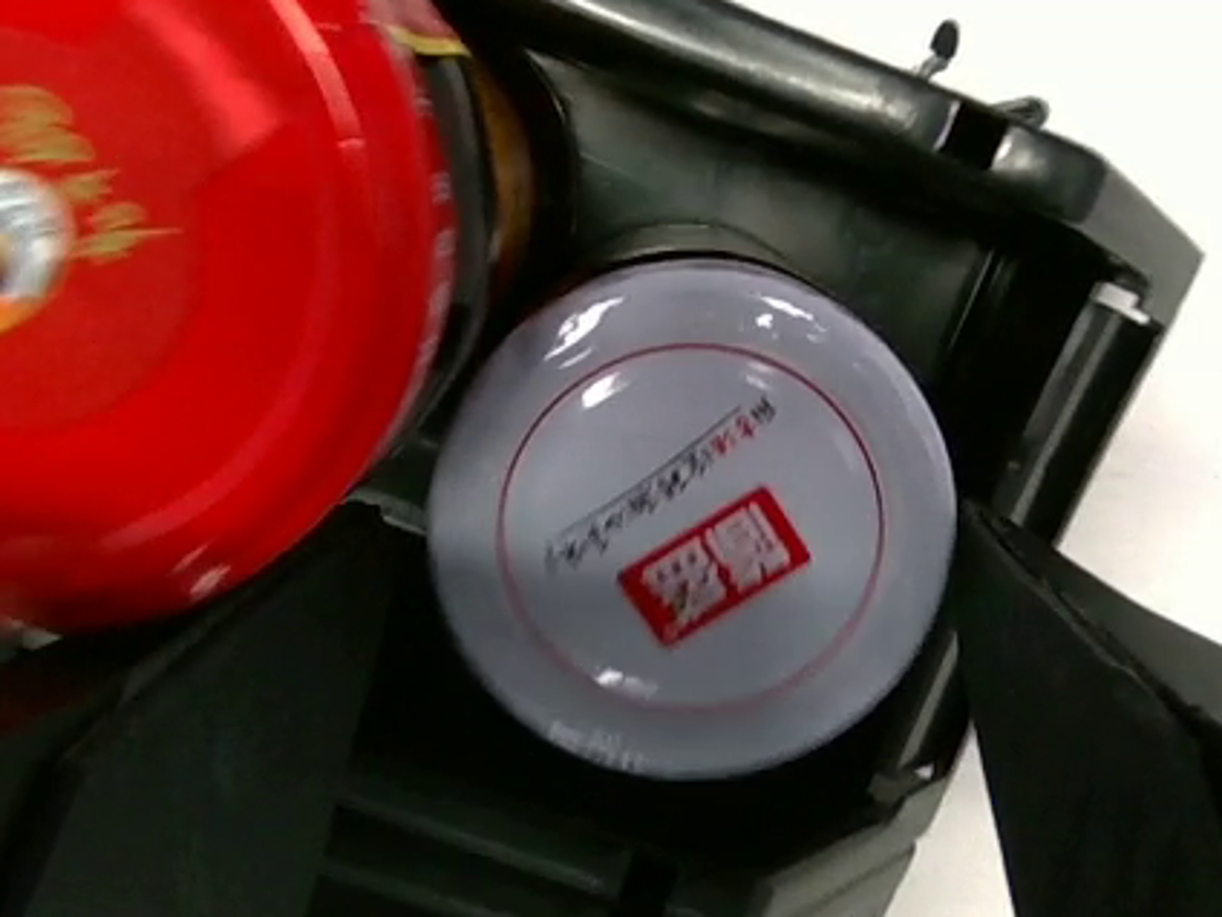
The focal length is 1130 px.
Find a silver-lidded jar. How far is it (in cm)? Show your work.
Position in the image: (693, 520)
Edge pixels: (568, 751), (816, 296)
Span in the image = √((816 − 568)² + (751 − 296)²) = 518 px
Actual span ≈ 6.2 cm
Depth = focal length × actual span ÷ span in the image = 1130 × 6.2 ÷ 518 = 13.5 cm
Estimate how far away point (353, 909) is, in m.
0.248
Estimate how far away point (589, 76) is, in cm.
21.1
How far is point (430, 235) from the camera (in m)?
0.090
